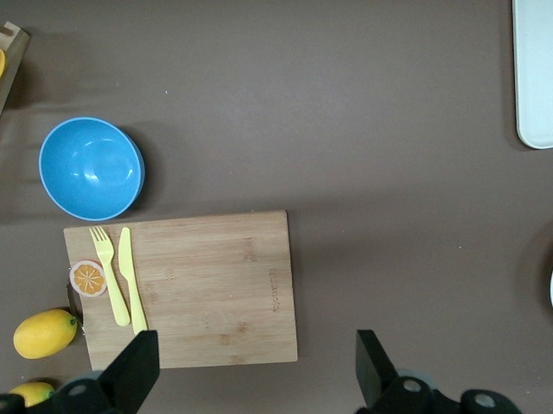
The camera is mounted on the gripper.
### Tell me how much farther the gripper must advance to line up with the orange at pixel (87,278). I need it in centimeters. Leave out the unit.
32.7

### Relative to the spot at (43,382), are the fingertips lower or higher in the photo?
higher

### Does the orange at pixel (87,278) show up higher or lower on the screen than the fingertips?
higher

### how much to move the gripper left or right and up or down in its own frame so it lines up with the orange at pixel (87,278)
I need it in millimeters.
left: 276; down: 68

